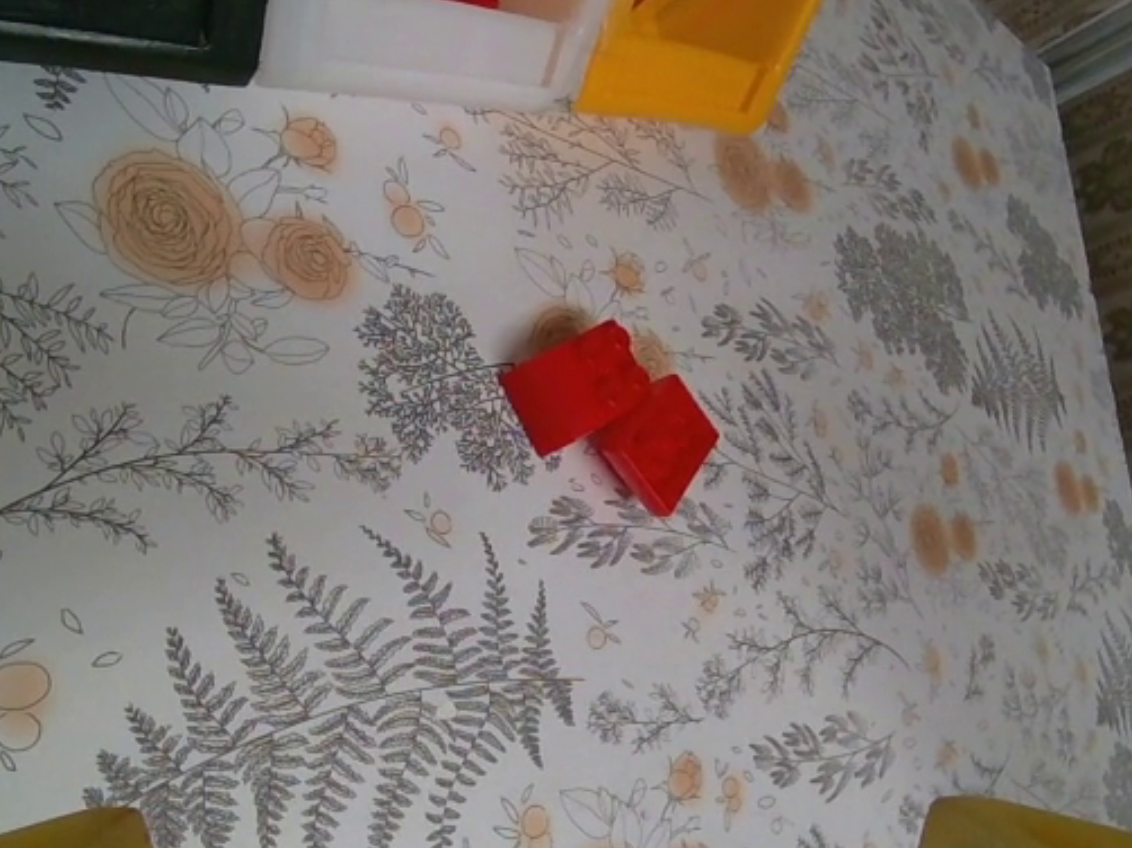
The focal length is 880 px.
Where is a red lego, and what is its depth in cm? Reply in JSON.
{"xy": [659, 445], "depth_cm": 31.8}
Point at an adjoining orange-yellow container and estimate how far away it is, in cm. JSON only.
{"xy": [695, 50], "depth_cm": 33.8}
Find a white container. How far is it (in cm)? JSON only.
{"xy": [339, 34], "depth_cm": 24.0}
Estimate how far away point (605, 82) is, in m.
0.310
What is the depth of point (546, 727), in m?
0.290
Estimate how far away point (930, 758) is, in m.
0.436
